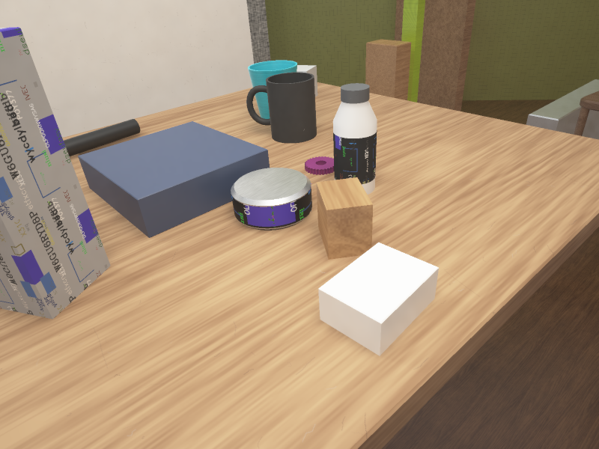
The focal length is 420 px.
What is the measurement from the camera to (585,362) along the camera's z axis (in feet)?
3.625

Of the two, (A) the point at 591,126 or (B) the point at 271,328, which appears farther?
(A) the point at 591,126

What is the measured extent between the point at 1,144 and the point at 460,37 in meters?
2.775

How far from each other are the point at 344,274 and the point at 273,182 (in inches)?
6.57

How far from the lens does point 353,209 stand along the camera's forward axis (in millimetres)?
358

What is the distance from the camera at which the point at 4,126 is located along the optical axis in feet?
0.933

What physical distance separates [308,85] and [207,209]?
0.252 meters

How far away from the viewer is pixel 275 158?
590 millimetres

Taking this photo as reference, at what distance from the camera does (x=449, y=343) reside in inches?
11.50

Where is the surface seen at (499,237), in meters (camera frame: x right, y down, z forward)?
(0.186, 0.012, 0.394)

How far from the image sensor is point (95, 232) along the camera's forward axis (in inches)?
14.68

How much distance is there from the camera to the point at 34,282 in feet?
1.044

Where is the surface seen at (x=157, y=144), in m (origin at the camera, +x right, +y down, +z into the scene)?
(-0.181, -0.102, 0.538)

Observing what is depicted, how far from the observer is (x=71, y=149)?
63.6 cm

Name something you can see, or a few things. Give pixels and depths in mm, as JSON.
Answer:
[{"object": "bottle", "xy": [355, 136], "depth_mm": 442}, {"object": "mug", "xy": [288, 106], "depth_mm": 605}, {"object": "box", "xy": [377, 296], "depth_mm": 290}, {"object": "gear", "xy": [320, 165], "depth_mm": 540}]

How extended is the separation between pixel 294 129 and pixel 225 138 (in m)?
0.124

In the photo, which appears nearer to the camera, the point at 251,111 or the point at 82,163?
the point at 82,163

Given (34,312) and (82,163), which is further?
(82,163)
